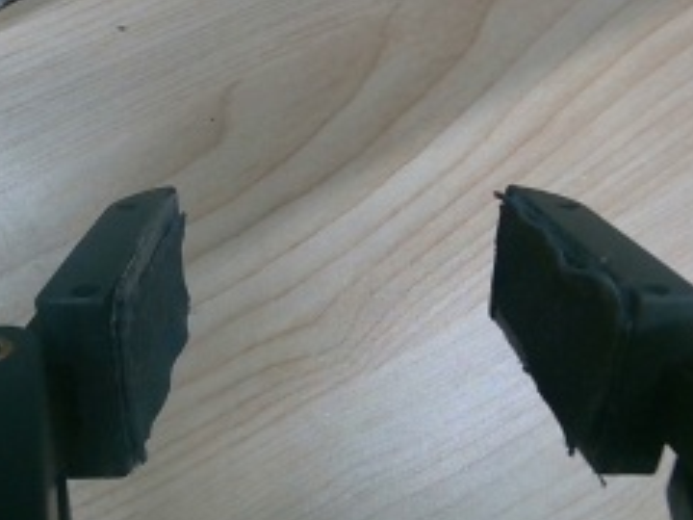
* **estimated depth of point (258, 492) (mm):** 155
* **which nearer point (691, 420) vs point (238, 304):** point (691, 420)
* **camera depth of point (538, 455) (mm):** 172
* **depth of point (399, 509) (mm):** 162
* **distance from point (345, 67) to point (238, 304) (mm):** 73
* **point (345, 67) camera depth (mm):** 175
